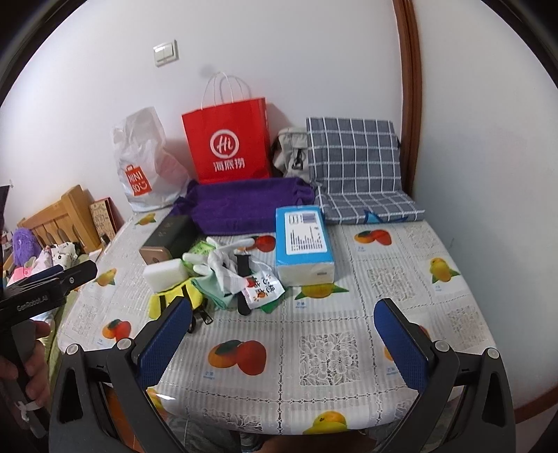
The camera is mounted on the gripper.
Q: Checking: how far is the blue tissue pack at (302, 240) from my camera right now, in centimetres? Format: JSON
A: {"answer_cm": 35.4}
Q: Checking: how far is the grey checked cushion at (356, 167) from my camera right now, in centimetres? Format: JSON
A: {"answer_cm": 53.7}
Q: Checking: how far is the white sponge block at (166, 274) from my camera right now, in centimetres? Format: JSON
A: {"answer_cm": 34.0}
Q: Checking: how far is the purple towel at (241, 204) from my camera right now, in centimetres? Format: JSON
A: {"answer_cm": 57.8}
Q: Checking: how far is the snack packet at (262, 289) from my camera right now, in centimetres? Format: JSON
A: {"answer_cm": 33.1}
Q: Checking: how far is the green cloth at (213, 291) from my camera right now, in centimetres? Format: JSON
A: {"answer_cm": 32.0}
